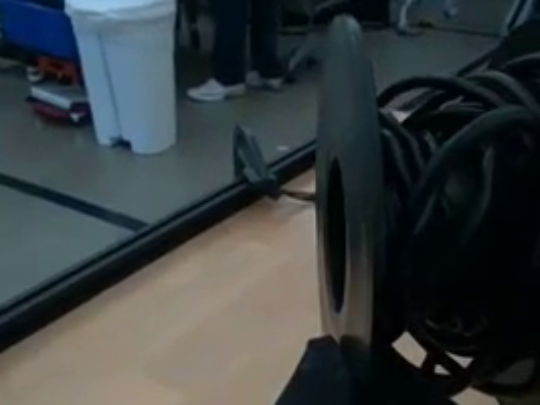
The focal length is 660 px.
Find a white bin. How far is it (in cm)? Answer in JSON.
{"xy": [124, 19], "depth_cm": 254.7}
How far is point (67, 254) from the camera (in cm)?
210.2
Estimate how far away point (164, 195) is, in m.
2.49
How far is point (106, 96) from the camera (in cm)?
278.9
